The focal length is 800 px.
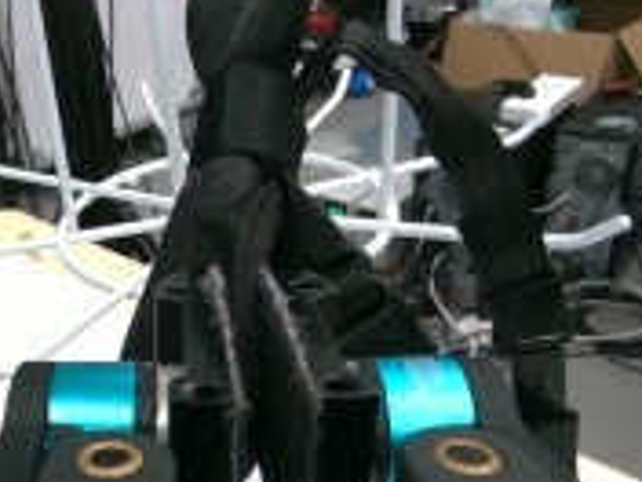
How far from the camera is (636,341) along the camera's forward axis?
5.403 ft

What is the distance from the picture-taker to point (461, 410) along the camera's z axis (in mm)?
85

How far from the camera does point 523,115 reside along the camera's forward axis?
1.68m

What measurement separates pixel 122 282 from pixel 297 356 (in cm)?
53.0

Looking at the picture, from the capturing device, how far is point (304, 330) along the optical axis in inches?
3.59

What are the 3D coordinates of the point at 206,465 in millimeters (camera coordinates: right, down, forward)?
(-12, 23, 80)

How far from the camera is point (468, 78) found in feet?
8.49

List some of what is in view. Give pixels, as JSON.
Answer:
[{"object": "black strap", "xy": [268, 140]}]

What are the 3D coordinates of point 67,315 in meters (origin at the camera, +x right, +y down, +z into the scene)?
(-0.184, 0.054, 0.554)

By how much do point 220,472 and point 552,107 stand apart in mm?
1671

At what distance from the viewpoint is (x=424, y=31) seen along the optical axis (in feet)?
10.03

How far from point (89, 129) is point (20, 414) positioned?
4.925 ft

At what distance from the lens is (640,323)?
5.524 feet

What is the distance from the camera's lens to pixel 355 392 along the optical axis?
80 mm
